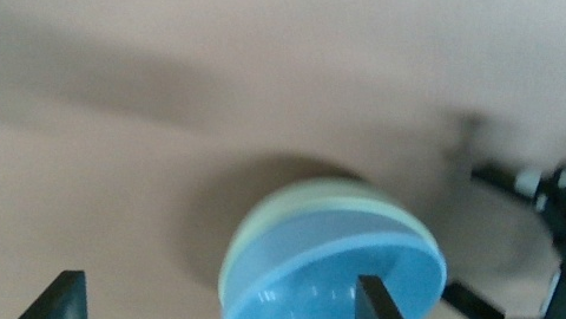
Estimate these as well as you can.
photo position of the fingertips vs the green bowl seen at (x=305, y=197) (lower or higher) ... Lower.
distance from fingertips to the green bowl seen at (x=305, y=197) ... 10.7cm.
